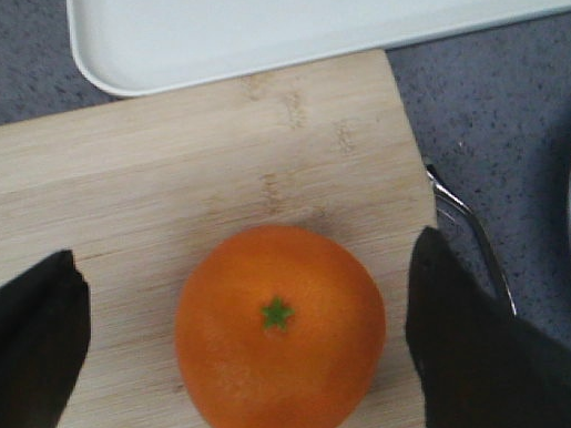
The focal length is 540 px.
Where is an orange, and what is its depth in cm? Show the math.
Pixel: (279, 316)
Edges: (175, 336), (384, 336)
Span in pixels = 384 - 175 = 209 px
Real span ~ 7.0 cm
Depth = focal length * real span / span in pixels = 540 * 7.0 / 209 = 18.1 cm
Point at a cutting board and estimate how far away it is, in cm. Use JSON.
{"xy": [138, 183], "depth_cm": 24.7}
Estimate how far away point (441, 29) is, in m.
0.276
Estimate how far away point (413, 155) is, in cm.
24.7
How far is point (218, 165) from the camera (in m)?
0.249
